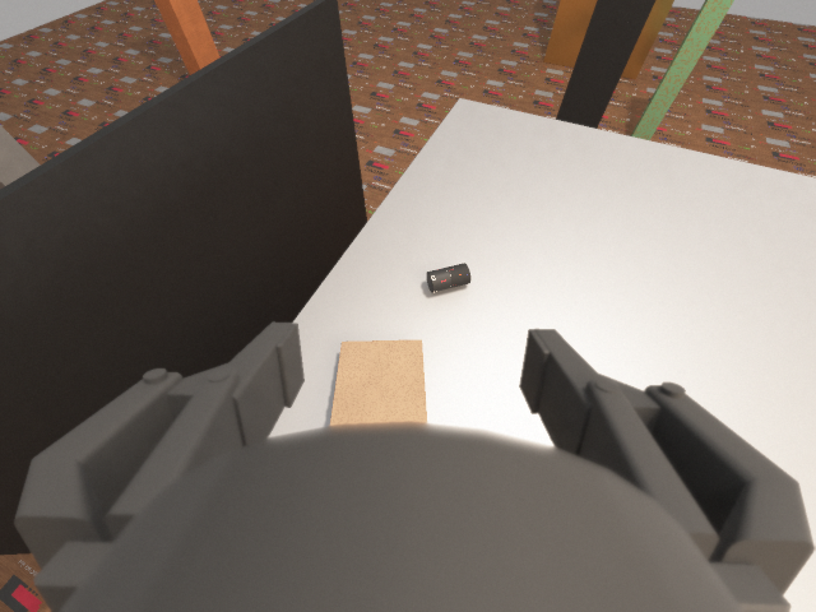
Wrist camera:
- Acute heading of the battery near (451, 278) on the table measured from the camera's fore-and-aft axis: 74°
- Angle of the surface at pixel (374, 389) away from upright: 79°
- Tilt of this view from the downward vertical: 33°
